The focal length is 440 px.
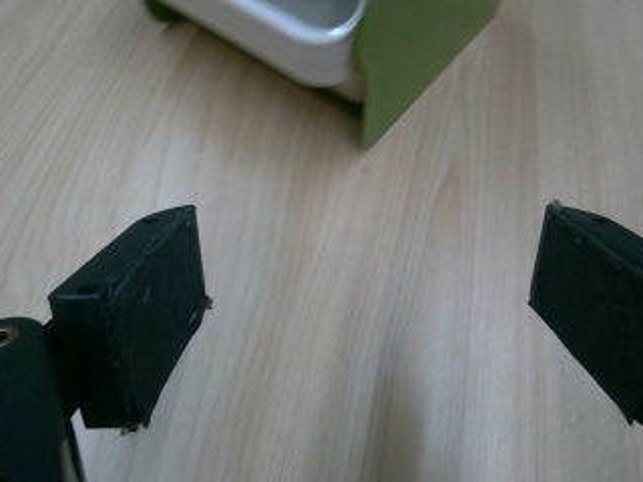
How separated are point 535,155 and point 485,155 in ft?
0.079

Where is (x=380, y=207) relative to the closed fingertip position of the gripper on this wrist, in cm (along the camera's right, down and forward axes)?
(1.1, -1.6, 7.5)

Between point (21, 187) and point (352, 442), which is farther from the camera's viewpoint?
point (21, 187)

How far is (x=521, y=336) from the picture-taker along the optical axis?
159mm

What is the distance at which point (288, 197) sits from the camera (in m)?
0.188

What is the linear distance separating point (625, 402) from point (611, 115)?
191mm

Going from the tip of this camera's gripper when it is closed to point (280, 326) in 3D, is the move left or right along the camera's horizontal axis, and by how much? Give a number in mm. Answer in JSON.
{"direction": "left", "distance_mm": 30}

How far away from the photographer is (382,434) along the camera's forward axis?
14.3 cm

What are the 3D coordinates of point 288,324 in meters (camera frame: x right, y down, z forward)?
(-0.012, 0.031, 0.161)

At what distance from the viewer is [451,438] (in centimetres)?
14.3

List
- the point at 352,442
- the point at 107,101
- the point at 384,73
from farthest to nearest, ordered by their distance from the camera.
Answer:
the point at 107,101 > the point at 384,73 > the point at 352,442

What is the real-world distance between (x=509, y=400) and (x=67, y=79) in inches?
9.73

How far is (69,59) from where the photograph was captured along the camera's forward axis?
22.9 cm

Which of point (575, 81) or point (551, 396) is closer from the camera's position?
point (551, 396)

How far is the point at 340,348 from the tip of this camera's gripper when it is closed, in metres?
0.059

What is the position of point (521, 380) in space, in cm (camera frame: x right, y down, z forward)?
(7.1, 5.0, 15.1)

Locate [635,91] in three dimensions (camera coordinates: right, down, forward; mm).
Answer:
(166, -79, 221)

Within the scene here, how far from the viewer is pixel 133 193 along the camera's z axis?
18.9 cm

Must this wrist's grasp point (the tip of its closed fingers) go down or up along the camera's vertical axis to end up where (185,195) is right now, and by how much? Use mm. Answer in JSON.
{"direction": "up", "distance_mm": 21}

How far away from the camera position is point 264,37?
17.1 centimetres

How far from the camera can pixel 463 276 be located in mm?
171

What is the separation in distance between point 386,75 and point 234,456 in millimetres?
149

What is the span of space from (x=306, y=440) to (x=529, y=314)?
9.5cm

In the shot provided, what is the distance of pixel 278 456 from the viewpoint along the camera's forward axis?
14.0cm

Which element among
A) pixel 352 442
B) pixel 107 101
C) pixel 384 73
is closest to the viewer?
pixel 352 442

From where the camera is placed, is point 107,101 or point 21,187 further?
point 107,101
